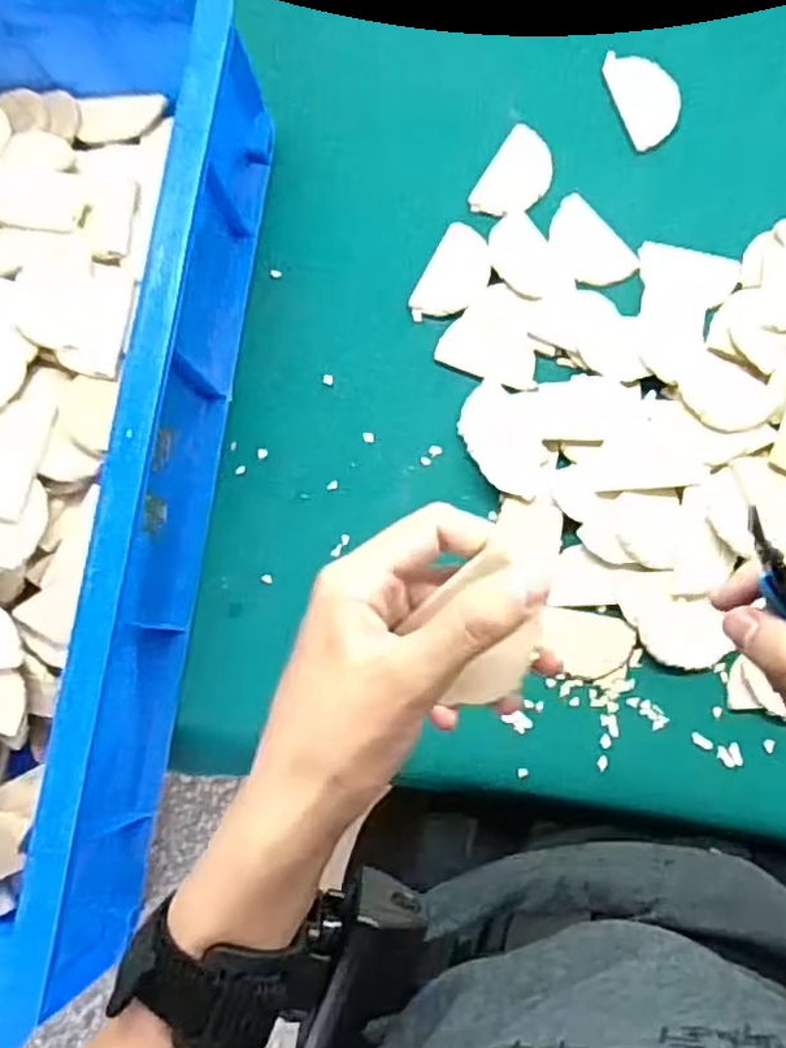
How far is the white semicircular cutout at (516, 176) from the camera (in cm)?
54.5
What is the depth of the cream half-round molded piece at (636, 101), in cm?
55.3
